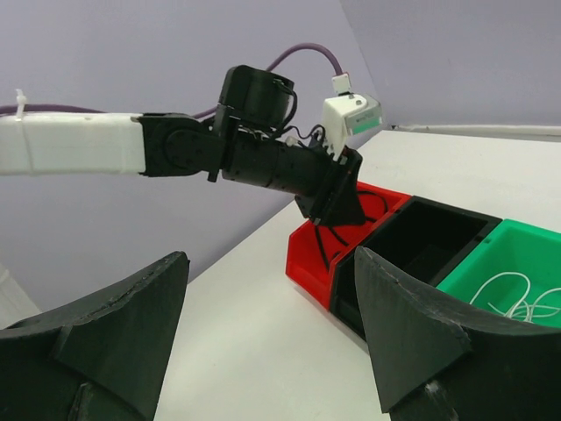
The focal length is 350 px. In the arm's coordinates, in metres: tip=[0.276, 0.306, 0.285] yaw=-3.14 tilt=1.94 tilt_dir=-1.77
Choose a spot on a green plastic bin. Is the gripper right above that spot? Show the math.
Green plastic bin: pixel (519, 247)
Spot straight below the gripper: below the image
Error right in the image ≈ 0.162 m
Error up in the image ≈ 0.158 m
Image right, in the arm's axes = (cos(yaw), sin(yaw)) = (cos(-3.14), sin(-3.14)) = (-1.000, -0.002)
Image up, in the arm's axes = (-sin(yaw), cos(yaw)) = (0.002, -1.000)
Move = error right * image right + error up * image up = 0.162 * (-1.000, -0.002) + 0.158 * (0.002, -1.000) = (-0.162, -0.158) m
Goal = tip + move = (0.276, 0.306) + (-0.162, -0.158) = (0.114, 0.148) m
Length of the move = sqrt((-0.162)^2 + (-0.158)^2) = 0.226 m
Lined up (within 0.02 m)? 0.226 >= 0.02, so no
